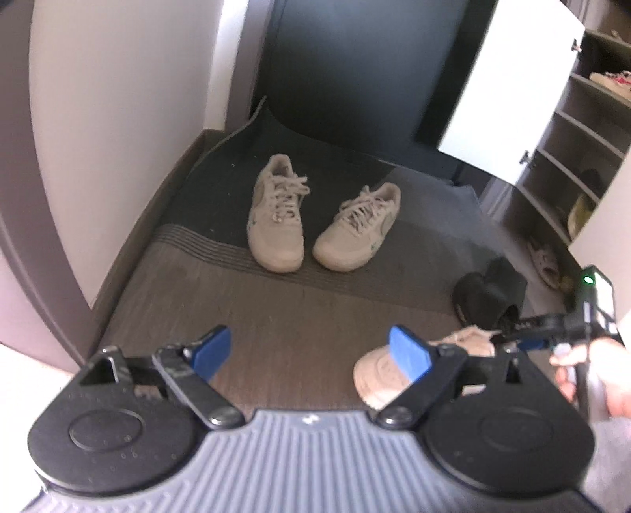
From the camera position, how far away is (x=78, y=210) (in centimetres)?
24.5

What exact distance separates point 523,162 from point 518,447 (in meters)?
1.163

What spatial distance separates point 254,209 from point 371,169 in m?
0.557

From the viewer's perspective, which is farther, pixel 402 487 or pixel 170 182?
pixel 170 182

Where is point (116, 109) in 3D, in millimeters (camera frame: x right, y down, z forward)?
(-250, -194, 270)

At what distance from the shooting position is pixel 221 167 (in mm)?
716

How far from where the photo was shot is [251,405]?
0.345 m

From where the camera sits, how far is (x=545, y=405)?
0.051 metres

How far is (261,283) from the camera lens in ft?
1.632

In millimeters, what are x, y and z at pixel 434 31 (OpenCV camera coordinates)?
(417, -801, 715)

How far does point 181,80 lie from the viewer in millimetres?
467

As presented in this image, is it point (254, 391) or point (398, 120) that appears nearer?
point (254, 391)

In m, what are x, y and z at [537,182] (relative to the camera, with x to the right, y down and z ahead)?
(0.895, -0.324, 0.889)

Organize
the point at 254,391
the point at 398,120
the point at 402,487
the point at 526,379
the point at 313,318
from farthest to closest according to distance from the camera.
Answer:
the point at 398,120, the point at 313,318, the point at 254,391, the point at 526,379, the point at 402,487

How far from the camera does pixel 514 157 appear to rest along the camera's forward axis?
32.79 inches

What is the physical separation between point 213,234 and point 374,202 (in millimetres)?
329

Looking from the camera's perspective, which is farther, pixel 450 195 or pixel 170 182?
pixel 450 195

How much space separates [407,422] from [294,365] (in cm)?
37.0

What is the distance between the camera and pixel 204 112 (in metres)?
0.731

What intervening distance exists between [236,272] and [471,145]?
0.845 m

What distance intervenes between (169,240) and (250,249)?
0.502ft

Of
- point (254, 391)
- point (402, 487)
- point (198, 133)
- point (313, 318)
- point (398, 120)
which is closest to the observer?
point (402, 487)

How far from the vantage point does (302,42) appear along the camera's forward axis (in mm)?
762
